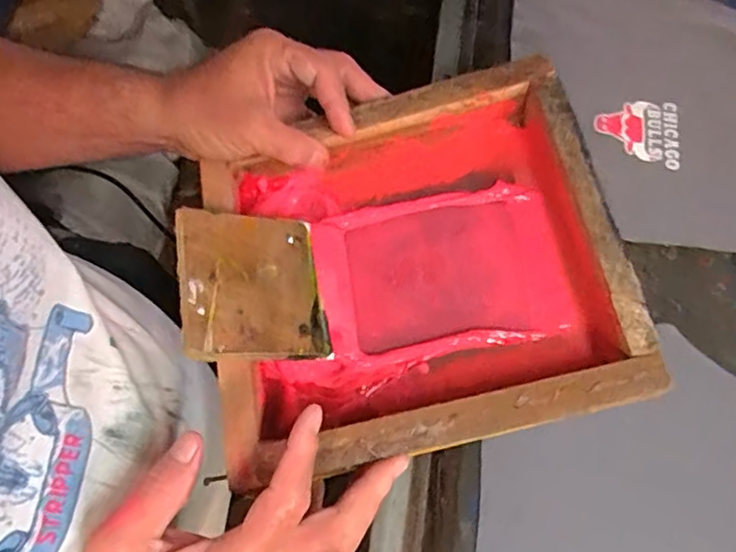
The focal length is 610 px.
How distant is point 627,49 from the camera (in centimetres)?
69.6

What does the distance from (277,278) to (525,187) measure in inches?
7.56

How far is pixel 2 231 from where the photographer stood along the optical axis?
1.032ft

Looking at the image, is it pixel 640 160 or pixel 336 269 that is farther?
pixel 640 160

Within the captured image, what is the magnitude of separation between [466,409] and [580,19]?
541 mm

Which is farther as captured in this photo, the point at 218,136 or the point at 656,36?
the point at 656,36

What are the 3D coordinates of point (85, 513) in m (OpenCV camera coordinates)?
(-0.157, 0.132, 0.337)

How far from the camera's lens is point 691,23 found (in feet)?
2.226

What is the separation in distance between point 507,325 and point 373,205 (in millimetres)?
134

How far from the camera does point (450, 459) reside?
508 mm

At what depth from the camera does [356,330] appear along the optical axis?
0.417 m

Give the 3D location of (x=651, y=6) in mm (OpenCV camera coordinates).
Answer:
(319, -303, 682)

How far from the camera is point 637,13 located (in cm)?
68.2

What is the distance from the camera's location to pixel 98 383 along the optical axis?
35.8 cm

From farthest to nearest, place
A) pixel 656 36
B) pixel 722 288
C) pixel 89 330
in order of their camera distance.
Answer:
pixel 656 36 > pixel 722 288 > pixel 89 330

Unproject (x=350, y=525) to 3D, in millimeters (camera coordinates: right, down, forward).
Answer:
(-10, 134, 325)

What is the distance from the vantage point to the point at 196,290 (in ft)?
1.225

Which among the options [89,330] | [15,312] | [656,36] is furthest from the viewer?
[656,36]

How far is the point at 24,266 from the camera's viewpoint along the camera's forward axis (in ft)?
1.060

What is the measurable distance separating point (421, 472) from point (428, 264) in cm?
18.8

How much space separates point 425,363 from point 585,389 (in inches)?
4.12

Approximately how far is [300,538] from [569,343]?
208mm

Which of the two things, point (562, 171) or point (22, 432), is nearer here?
point (22, 432)
